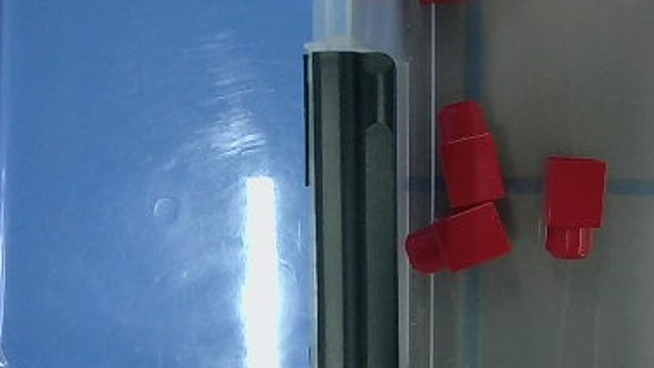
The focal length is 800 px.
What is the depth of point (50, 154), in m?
0.496
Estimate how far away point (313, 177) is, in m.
0.314
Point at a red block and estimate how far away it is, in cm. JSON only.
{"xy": [575, 184], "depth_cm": 44.8}
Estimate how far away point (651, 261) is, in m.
0.484
